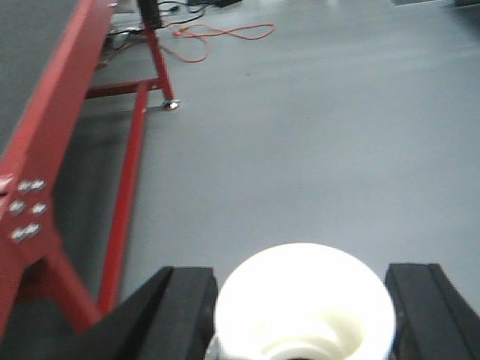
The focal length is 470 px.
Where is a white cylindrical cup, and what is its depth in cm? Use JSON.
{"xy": [300, 303], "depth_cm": 12.3}
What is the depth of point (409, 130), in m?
1.950
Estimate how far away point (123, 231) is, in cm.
144.0
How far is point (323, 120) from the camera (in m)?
2.035
